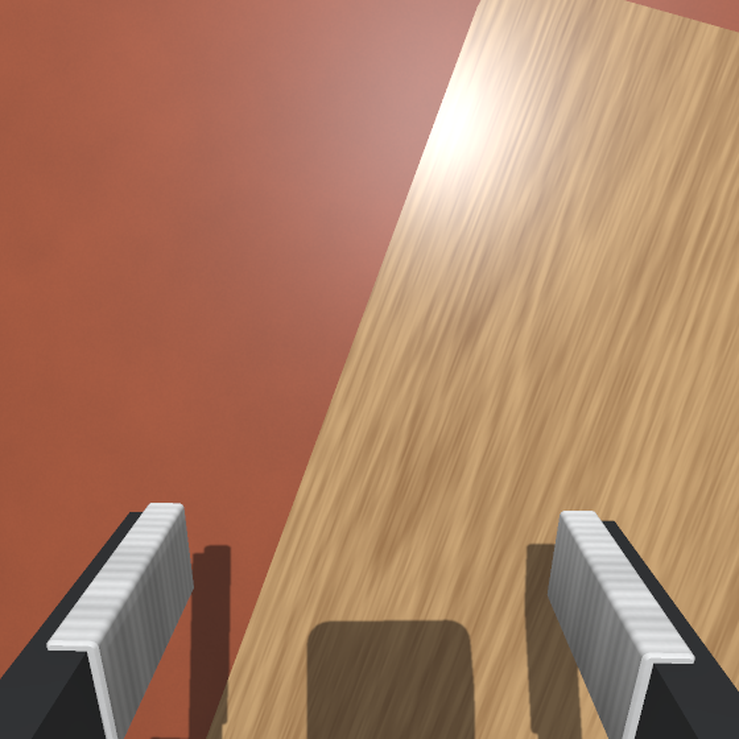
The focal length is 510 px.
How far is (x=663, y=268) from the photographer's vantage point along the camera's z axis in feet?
0.458

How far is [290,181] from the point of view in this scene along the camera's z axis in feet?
0.496

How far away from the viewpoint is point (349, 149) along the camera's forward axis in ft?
0.491

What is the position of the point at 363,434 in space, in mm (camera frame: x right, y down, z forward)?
(-2, 19, 147)

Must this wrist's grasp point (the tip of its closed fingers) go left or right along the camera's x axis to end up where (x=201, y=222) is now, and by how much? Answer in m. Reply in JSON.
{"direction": "left", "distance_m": 0.051}

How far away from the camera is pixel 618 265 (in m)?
0.141

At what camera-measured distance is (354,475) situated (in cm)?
14.7

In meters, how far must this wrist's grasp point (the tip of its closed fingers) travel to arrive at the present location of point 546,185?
0.109

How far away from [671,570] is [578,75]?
139 mm

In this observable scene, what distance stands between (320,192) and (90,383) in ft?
0.298

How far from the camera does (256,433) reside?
151mm

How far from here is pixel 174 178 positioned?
155 mm

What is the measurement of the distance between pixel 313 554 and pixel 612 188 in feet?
0.438

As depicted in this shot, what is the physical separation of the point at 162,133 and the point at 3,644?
0.164m

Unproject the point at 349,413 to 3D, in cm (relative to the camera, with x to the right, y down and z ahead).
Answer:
(-0.6, 1.3, 14.7)

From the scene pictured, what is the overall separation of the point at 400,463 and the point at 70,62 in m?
0.160

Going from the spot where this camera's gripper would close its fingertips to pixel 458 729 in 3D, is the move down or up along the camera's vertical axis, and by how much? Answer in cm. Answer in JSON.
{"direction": "down", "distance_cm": 5.9}

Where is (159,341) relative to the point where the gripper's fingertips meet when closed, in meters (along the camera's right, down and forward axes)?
(-0.064, -0.050, 0.037)

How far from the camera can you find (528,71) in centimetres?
14.4

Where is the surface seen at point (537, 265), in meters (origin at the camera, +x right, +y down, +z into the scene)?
(0.047, -0.029, 0.143)

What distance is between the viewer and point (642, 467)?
0.139 metres

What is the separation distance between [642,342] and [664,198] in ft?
0.131
